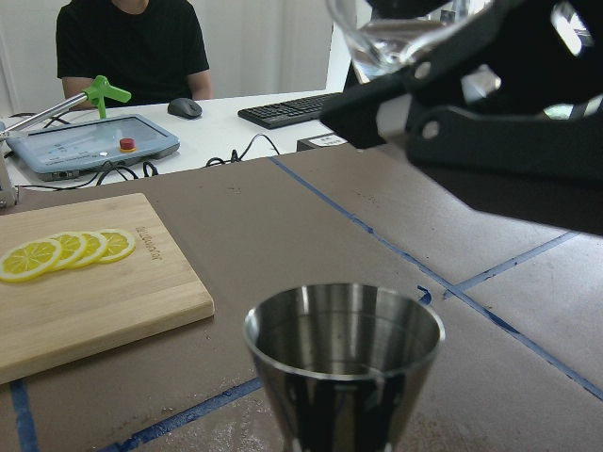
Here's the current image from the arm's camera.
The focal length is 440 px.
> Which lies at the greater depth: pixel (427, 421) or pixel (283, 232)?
Pixel (283, 232).
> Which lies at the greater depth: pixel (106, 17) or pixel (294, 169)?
Pixel (106, 17).
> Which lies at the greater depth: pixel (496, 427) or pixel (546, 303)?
Pixel (546, 303).
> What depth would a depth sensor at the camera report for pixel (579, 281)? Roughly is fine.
0.51 m.
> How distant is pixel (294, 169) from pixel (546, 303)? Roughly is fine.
0.41 m.
